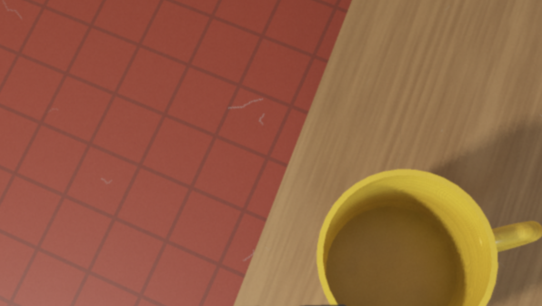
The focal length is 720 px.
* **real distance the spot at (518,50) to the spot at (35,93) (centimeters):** 33.7
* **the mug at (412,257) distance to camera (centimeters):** 45.7
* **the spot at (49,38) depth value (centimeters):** 52.0
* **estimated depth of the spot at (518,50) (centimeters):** 48.6
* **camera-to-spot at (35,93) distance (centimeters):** 51.1
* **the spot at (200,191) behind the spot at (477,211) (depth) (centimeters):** 12.8
